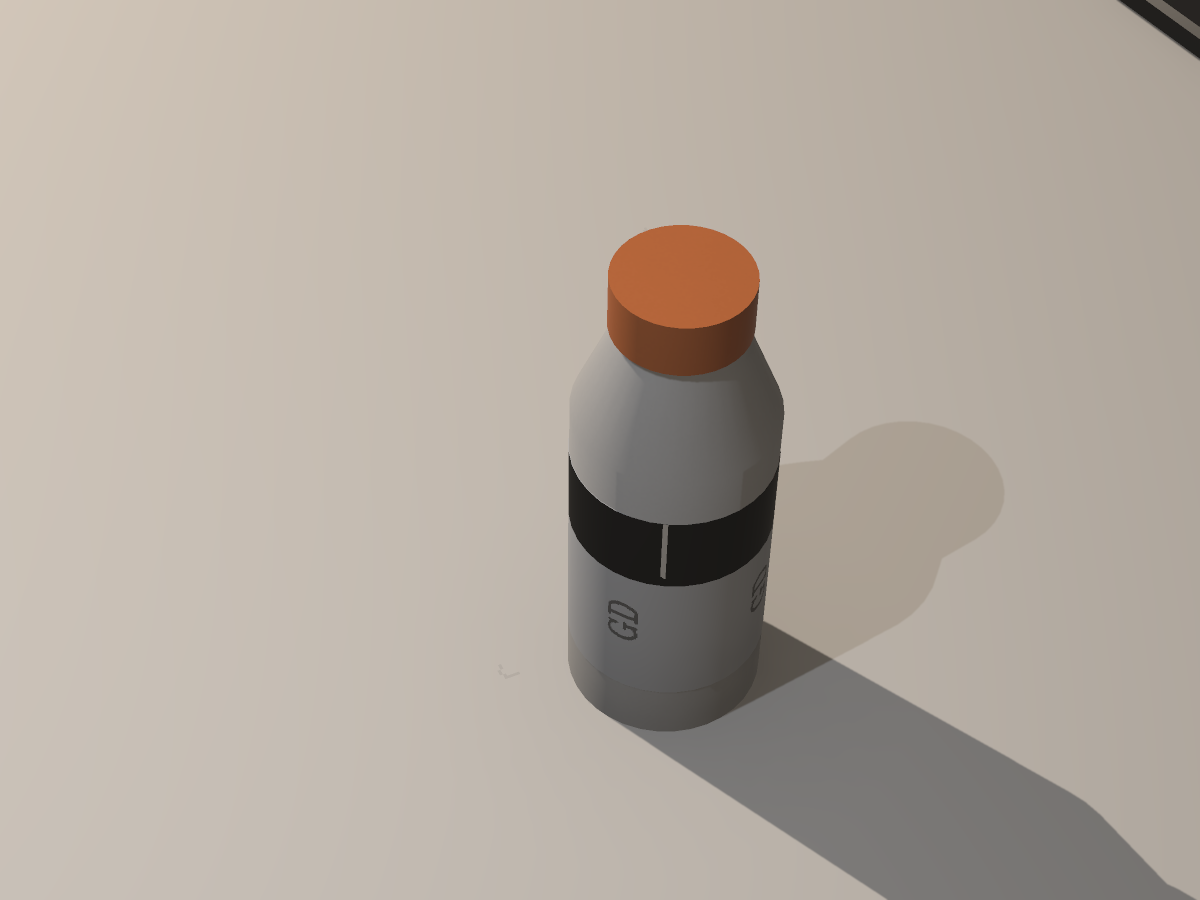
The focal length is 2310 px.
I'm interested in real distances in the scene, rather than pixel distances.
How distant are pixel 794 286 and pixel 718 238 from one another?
17.1cm

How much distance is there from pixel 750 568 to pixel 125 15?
1.047ft

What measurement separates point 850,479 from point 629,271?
146 millimetres

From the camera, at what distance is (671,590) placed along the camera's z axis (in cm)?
49.2

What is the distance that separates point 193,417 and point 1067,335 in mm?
233

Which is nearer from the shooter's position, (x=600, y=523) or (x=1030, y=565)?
(x=600, y=523)

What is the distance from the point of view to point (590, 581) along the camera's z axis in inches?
19.81

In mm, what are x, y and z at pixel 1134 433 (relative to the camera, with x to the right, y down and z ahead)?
(138, -4, 596)

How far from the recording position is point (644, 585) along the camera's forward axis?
0.492 m

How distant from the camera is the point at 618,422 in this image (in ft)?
1.531

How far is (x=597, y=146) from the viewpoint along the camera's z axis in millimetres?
671

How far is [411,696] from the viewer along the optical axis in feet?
1.757

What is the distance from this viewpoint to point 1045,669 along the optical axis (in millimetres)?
543

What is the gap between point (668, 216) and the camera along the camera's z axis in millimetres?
651

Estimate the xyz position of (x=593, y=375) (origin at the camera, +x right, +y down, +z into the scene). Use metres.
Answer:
(-0.001, -0.015, 0.472)

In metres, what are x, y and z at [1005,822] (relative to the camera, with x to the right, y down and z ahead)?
(0.090, 0.083, 0.514)

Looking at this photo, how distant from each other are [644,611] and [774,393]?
5.8cm

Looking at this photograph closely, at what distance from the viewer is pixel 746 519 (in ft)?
1.588

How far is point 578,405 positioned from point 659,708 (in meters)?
0.084
